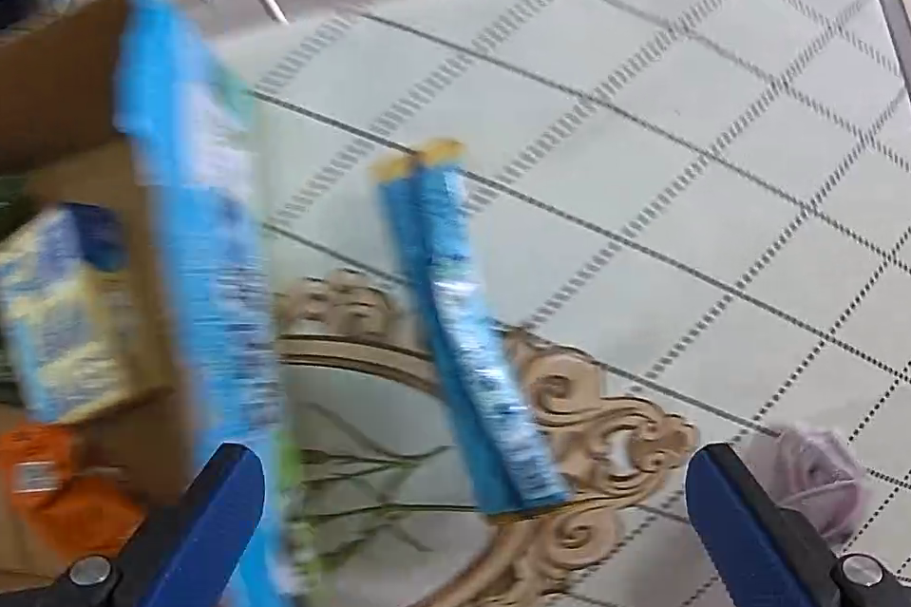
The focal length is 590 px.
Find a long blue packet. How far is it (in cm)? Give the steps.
Pixel: (467, 342)
Opposite edges: (412, 154), (526, 515)
Apparent size = √((526 - 412)² + (515 - 154)²) = 379 px
True size ≈ 16.5 cm
Depth = focal length · true size / apparent size = 590 · 16.5 / 379 = 25.7 cm
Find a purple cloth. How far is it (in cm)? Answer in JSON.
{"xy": [814, 475], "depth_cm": 24.7}
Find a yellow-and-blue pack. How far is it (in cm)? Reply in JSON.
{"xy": [73, 313], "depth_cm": 20.3}
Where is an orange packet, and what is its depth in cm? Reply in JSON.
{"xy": [64, 484], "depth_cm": 20.4}
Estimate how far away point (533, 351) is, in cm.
25.8
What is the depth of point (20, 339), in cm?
20.3
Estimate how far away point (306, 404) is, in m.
0.257
